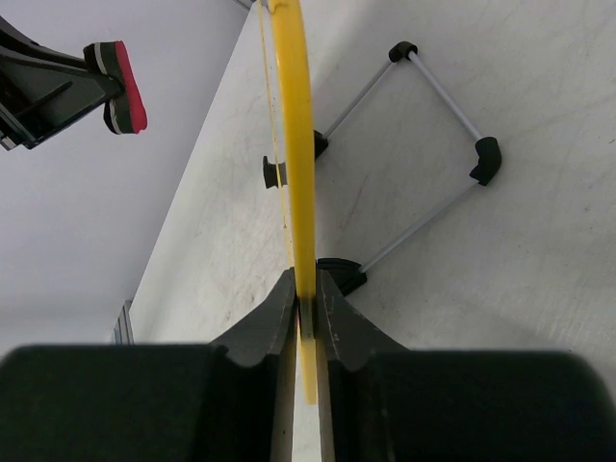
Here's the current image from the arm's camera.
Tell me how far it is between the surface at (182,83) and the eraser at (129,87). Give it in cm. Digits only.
54.9
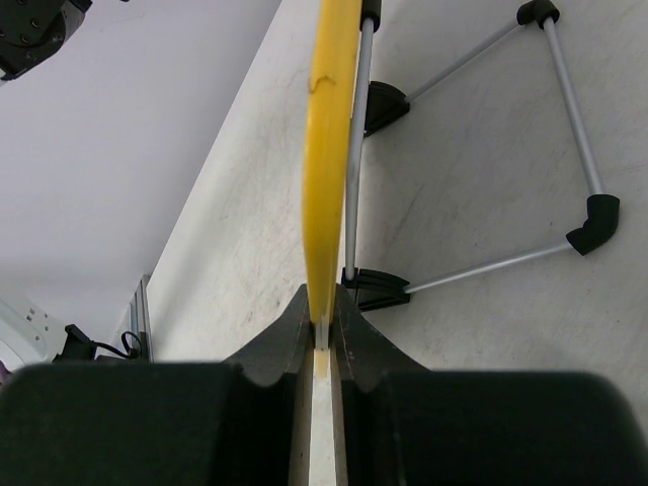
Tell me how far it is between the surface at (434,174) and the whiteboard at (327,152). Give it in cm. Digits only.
19.2
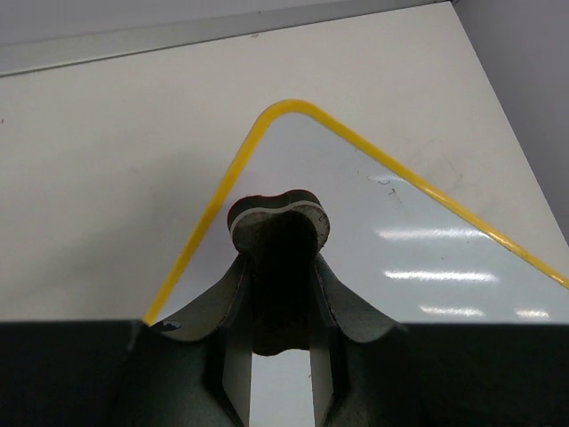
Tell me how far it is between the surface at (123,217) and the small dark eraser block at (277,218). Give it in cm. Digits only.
17.7
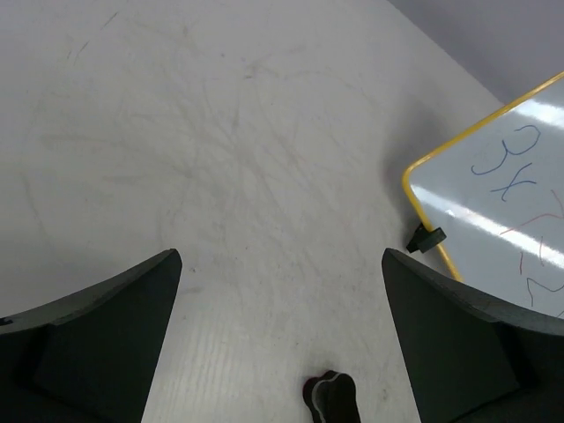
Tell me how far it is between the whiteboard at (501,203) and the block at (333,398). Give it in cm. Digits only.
26.8
